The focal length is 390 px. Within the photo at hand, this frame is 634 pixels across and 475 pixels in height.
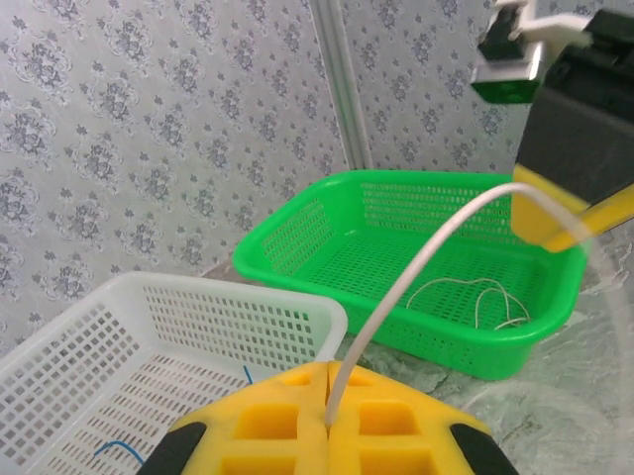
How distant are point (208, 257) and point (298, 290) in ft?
1.121

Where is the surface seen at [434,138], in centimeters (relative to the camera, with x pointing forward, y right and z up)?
(74.5, 21.6, 19.2)

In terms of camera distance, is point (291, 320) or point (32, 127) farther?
point (32, 127)

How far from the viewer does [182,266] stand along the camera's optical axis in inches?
25.88

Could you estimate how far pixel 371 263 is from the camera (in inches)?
21.78

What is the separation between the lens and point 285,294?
37.6 cm

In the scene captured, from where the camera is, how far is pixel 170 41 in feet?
1.872

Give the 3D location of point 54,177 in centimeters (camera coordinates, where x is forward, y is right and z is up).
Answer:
(50.4, -35.0, 7.9)

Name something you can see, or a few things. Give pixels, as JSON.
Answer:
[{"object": "white cable", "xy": [406, 274]}]

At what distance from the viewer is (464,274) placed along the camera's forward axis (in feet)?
1.589

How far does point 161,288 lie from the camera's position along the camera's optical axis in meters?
0.469

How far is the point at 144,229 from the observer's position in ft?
1.967

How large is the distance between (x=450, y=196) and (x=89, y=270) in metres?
0.519

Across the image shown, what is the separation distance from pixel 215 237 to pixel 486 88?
545 millimetres

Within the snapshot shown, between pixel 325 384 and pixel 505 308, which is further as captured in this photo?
pixel 505 308

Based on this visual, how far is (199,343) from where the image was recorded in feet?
1.548

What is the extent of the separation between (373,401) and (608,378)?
1.214 ft

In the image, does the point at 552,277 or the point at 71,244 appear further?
the point at 71,244
